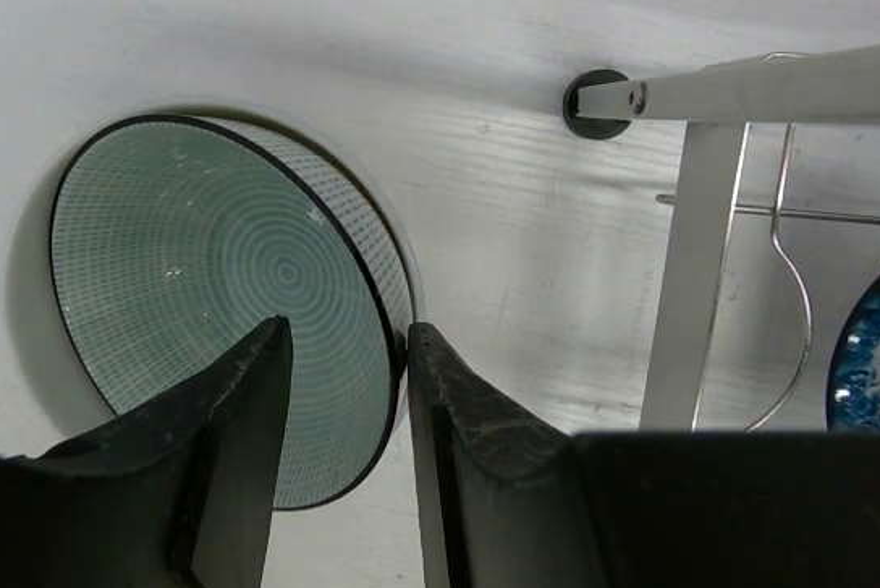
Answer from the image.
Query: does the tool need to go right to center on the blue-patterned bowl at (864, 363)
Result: Yes.
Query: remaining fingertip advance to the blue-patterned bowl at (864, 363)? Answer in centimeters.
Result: 1.9
